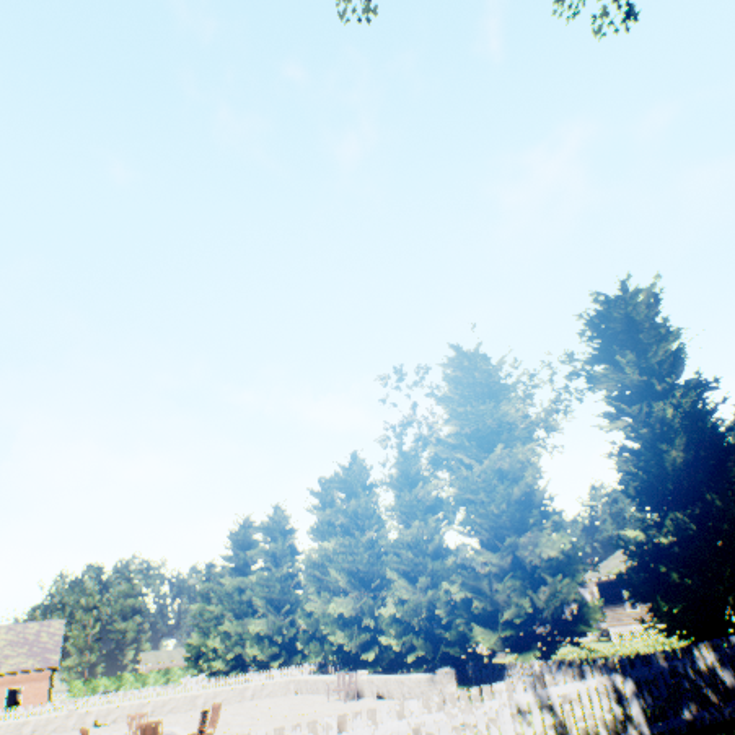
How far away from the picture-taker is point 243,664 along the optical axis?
134 feet

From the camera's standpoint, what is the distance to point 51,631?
49455 mm

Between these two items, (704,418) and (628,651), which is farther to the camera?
(628,651)

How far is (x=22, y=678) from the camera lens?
44.1m

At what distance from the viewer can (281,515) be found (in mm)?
37842

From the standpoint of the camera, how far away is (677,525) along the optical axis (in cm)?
1354

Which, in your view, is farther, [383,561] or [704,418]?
[383,561]

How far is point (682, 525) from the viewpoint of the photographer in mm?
13616

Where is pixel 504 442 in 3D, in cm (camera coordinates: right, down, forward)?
(551, 315, 2098)

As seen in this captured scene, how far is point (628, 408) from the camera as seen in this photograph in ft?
54.9

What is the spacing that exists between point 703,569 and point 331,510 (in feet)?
64.9

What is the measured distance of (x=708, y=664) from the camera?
937cm

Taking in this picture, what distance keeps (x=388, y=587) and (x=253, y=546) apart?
22.1 m

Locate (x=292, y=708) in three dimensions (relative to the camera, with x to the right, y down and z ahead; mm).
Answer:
(-3107, 14177, 20794)

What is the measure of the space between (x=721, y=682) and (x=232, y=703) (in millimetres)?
24778

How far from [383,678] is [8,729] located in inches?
672

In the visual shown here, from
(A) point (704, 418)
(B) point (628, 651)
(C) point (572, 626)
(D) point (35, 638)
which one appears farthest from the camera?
(D) point (35, 638)

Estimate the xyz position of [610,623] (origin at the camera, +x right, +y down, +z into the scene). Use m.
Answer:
(17.98, 19.19, 37.93)

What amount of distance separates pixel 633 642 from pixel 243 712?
2666 centimetres

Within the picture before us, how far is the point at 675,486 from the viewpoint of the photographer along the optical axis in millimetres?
14585

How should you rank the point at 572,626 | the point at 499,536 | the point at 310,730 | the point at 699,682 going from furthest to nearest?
the point at 499,536 > the point at 572,626 > the point at 699,682 > the point at 310,730

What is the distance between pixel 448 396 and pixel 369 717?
16544mm
